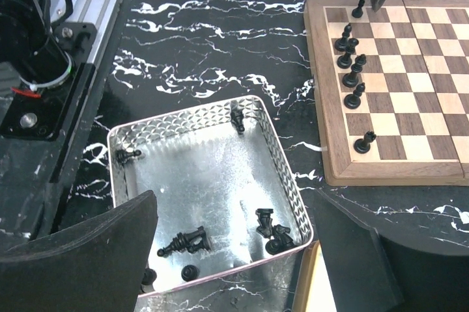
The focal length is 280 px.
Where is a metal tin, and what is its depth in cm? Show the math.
Pixel: (215, 171)
Edge pixels: (180, 110), (230, 273)
Size in pixels = sqrt((230 - 180)^2 + (273 - 110)^2) = 170 px
Real size: about 18.0 cm
Depth = focal length * real size / size in pixels = 280 * 18.0 / 170 = 29.6 cm
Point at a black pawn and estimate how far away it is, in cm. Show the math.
Pixel: (351, 101)
Edge pixels: (346, 106), (364, 89)
Size in pixels = sqrt((364 - 346)^2 + (106 - 89)^2) = 25 px
Real size: about 2.8 cm
Depth = focal length * real size / size in pixels = 280 * 2.8 / 25 = 31.4 cm
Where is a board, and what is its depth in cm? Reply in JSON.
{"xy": [437, 99], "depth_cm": 34.4}
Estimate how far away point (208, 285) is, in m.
0.280
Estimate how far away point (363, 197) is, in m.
0.319
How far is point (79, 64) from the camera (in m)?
0.393
